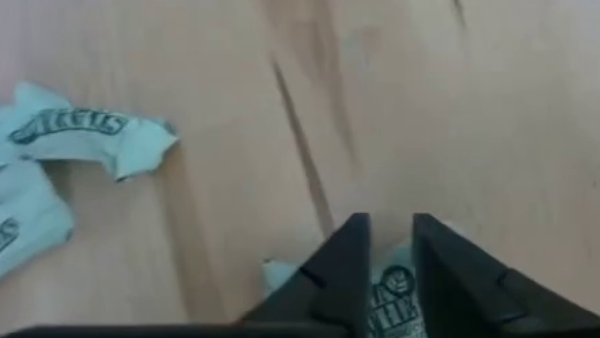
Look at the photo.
sideways move needed to align with the pale green-and-white packet at [0, 217] (cm)? Answer in JSON. Use signs: + is right.
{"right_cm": -11.1}

Distance of the pale green-and-white packet at [0, 217] from the lens (cm)? Answer in JSON.
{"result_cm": 12.3}

